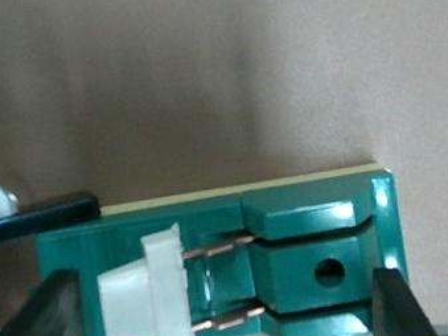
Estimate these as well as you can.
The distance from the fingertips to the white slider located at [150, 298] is 1 in.
